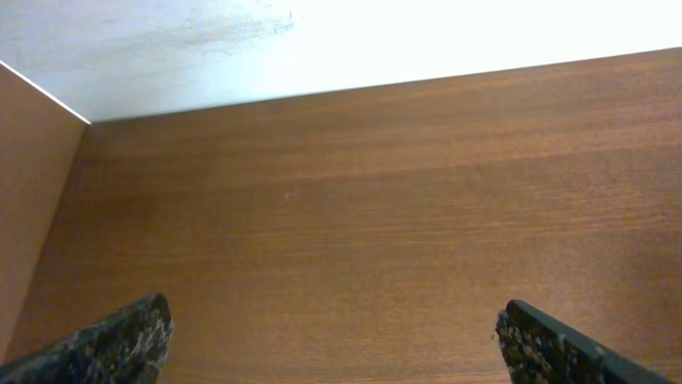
- what is distance of the side panel at pixel (x=30, y=213) to the camera
In centimeters, please. Round it.
- About 51 centimeters.
- Tell me how far into the scene point (x=604, y=168) sits, measured from the camera. In centimeters, please. Round it.
- About 42 centimeters.
- What's the z-distance of point (x=665, y=55) from the camera? In centimeters, please. Round it.
- About 47 centimeters.
- Depth of point (x=638, y=81) from the viewer? In centimeters, please. Round it.
- About 46 centimeters.
- Distance between point (x=604, y=168) and the side panel at pixel (x=30, y=213) please
In centimeters, please. Round it.
- About 79 centimeters.
